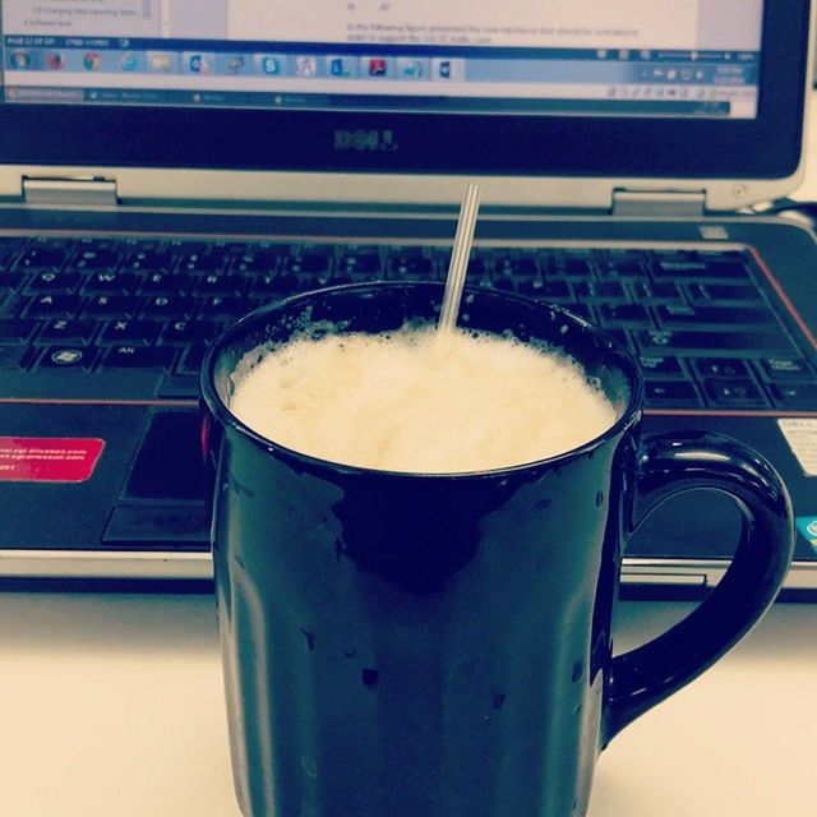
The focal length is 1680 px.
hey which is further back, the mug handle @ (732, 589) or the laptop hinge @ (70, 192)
The laptop hinge.
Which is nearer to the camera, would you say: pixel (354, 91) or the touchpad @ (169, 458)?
The touchpad @ (169, 458).
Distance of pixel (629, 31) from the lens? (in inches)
Approximately 21.8 inches.
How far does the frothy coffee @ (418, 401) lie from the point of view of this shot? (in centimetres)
Approximately 33.1 centimetres.
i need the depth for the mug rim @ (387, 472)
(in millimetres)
Approximately 288 millimetres.
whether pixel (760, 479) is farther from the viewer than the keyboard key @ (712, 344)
No.
